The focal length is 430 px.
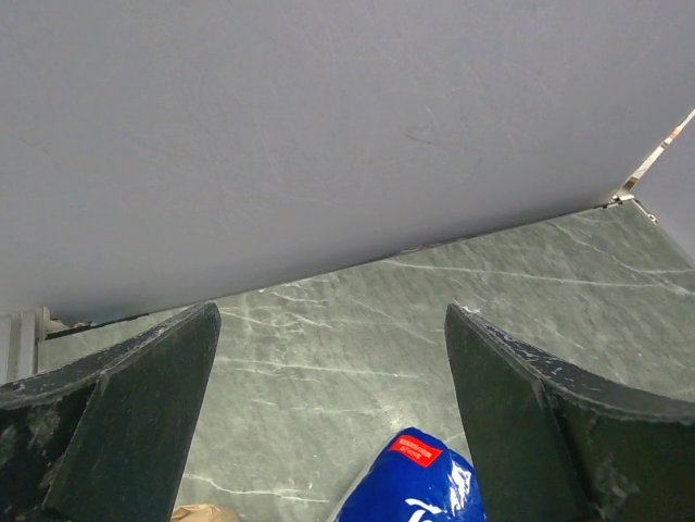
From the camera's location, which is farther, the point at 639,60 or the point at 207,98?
the point at 639,60

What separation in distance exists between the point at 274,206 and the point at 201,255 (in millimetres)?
84

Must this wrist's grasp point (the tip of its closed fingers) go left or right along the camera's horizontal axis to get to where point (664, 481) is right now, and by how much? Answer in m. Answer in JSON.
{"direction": "right", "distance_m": 0.042}

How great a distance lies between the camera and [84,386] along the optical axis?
73 millimetres

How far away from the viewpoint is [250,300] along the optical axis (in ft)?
1.371

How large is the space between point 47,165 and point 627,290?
0.563m

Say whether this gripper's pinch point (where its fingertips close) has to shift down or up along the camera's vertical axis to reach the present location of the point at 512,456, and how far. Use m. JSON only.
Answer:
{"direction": "down", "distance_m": 0.025}

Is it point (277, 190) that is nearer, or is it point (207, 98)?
point (207, 98)

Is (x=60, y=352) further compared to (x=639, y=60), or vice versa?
(x=639, y=60)

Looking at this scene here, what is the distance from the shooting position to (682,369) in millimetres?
430

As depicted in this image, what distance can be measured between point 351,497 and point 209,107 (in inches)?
10.32

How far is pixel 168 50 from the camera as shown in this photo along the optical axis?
0.239 m

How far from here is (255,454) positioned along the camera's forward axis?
33.8 cm

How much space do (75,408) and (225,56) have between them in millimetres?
237

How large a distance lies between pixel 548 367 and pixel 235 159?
27.6 cm

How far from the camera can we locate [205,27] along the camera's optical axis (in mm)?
236

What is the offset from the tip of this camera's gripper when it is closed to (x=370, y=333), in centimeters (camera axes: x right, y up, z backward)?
(2.3, -4.8, -26.4)

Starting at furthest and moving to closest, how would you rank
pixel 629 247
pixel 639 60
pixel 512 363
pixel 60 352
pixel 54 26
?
1. pixel 629 247
2. pixel 639 60
3. pixel 60 352
4. pixel 54 26
5. pixel 512 363

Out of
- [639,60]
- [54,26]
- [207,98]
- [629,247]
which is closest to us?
[54,26]

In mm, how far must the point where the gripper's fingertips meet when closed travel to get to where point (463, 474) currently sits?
161

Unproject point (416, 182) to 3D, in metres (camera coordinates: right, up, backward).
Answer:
(0.069, 0.080, -0.417)

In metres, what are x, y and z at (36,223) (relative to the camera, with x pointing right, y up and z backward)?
(-0.224, 0.029, -0.304)

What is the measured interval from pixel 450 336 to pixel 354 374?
25.2 centimetres

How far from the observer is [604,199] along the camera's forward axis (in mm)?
615

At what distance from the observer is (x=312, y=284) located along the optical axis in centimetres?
43.8

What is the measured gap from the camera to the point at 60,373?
0.277ft

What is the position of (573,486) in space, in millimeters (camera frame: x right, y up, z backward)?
(39, -38, -72)
